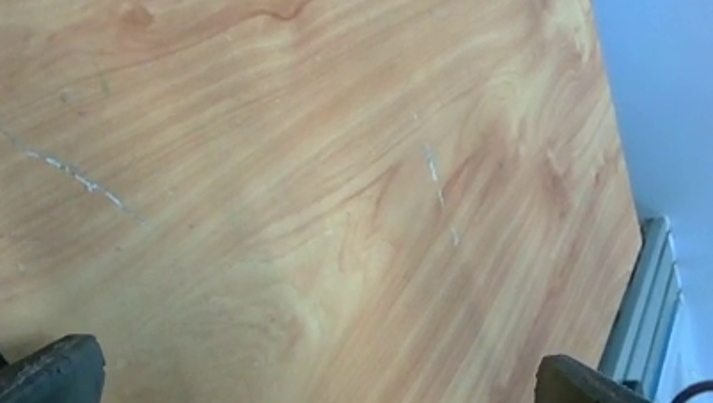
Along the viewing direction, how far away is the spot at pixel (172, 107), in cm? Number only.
18.2
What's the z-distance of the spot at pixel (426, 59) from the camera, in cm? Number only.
30.4
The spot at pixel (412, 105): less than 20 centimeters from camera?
No.
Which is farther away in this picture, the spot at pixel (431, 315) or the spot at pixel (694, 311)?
spot at pixel (694, 311)
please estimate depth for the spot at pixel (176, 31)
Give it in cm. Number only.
18.7
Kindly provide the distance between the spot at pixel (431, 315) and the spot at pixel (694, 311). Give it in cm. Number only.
48.9
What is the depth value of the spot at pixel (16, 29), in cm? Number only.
14.9
